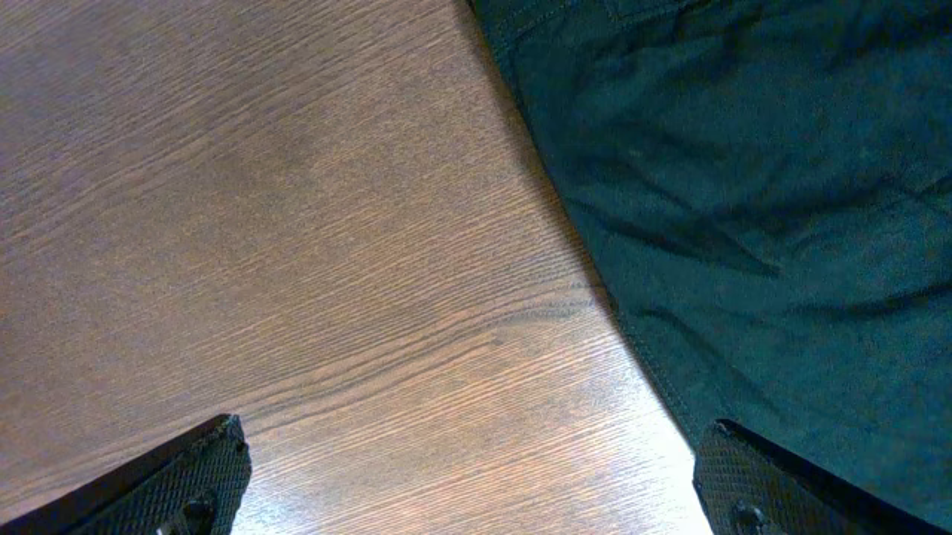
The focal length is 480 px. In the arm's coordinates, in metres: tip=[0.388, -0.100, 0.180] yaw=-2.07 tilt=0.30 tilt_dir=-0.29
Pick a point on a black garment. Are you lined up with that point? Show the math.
Black garment: at (738, 121)
Where the gripper would land: (494, 283)
Offset right in the picture ≈ 0.124 m
Offset up in the picture ≈ 0.089 m
Picture right, in the arm's axes = (cos(yaw), sin(yaw)) = (cos(-2.07), sin(-2.07)) = (-0.479, -0.878)
Picture up, in the arm's axes = (-sin(yaw), cos(yaw)) = (0.878, -0.479)
Move = offset right * picture right + offset up * picture up = 0.124 * (-0.479, -0.878) + 0.089 * (0.878, -0.479) = (0.019, -0.152) m
Goal = tip + move = (0.388, -0.100) + (0.019, -0.152) = (0.407, -0.252) m
Distance to move = sqrt(0.019^2 + (-0.152)^2) = 0.153 m
Lined up (within 0.02 m)? 0.153 >= 0.02, so no
